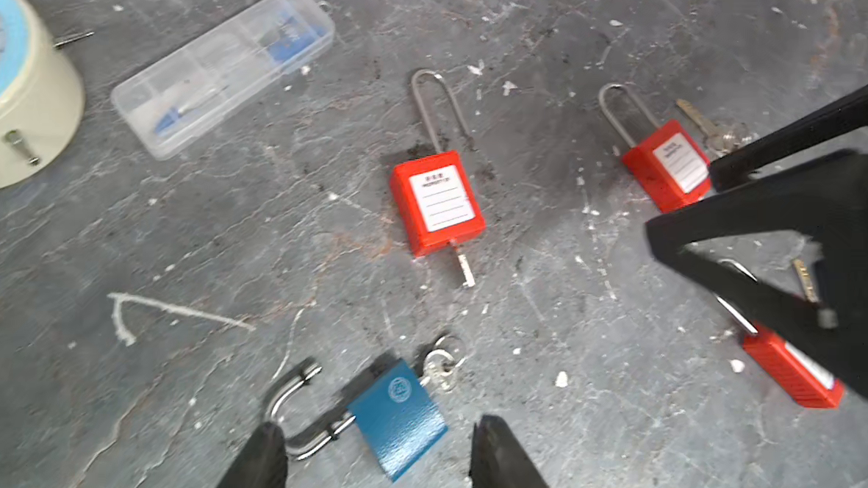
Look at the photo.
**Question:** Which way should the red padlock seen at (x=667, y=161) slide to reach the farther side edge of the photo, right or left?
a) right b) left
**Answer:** b)

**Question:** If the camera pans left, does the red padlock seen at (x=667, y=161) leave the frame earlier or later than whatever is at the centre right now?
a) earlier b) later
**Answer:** a)

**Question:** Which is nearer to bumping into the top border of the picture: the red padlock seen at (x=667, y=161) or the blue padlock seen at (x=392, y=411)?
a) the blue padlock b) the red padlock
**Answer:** b)

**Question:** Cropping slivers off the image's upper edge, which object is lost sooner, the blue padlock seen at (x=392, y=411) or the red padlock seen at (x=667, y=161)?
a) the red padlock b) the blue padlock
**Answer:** a)

